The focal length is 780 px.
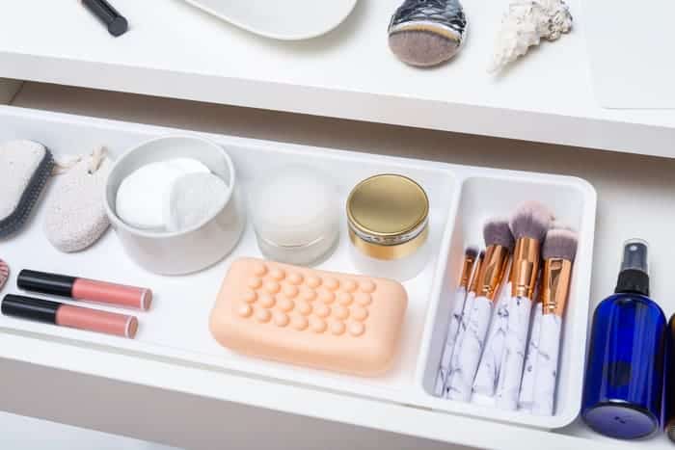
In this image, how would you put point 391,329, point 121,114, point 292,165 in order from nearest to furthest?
point 391,329, point 292,165, point 121,114

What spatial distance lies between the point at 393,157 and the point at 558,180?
13cm

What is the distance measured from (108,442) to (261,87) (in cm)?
40

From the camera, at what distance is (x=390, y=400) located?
0.50 m

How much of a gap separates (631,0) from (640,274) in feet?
0.78

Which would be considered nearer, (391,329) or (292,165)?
(391,329)

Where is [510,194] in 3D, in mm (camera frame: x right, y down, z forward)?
(135, -24, 607)

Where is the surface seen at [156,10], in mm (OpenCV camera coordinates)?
(-155, -184, 665)

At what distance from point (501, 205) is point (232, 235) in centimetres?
22

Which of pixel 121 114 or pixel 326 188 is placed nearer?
pixel 326 188

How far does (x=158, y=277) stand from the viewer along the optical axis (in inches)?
24.2

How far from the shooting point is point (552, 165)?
2.23 feet

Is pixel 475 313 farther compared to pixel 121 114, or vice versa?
pixel 121 114

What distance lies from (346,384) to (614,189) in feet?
1.00

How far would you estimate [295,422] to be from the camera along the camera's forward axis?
1.56ft

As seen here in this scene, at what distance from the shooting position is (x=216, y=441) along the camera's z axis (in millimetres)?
540

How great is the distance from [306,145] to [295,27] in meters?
0.10

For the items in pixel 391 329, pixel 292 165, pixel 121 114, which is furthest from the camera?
pixel 121 114

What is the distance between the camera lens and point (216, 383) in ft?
1.56

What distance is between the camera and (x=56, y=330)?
1.81 feet

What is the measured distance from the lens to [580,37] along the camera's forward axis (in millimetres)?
604

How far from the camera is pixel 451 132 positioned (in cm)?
72

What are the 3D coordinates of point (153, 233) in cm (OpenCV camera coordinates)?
(-13, 1, 57)
